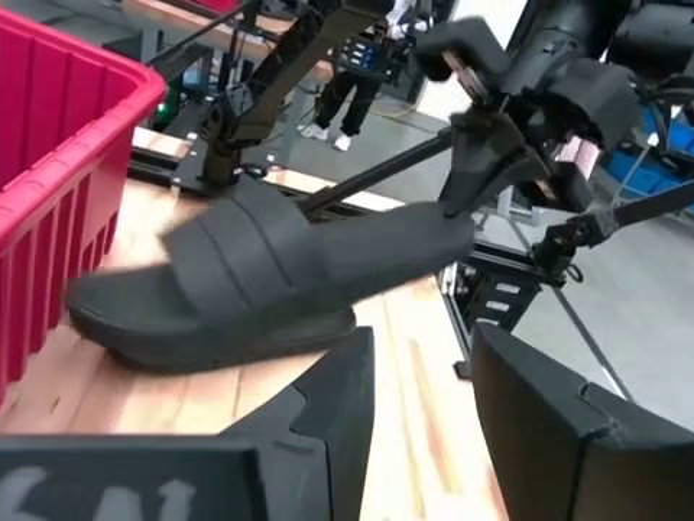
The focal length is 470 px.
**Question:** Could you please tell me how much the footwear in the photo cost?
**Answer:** Sorry, the photo can't show that.

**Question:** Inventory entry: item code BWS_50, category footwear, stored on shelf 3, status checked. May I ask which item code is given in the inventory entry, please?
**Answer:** The item code is BWS_50.

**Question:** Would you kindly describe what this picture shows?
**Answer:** A black robotic gripper is holding dark slide-style footwear by one end above a light wooden table, with a red bin to the left and more robot equipment and a person's legs in the background.

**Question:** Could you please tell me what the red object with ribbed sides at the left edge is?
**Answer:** It is a plastic bin.

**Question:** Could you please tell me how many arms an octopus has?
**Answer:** An octopus has eight arms.

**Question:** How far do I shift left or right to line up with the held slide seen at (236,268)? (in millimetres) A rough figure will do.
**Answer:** Left by 115 mm.

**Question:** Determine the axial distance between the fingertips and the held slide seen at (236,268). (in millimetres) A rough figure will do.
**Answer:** 210 mm.

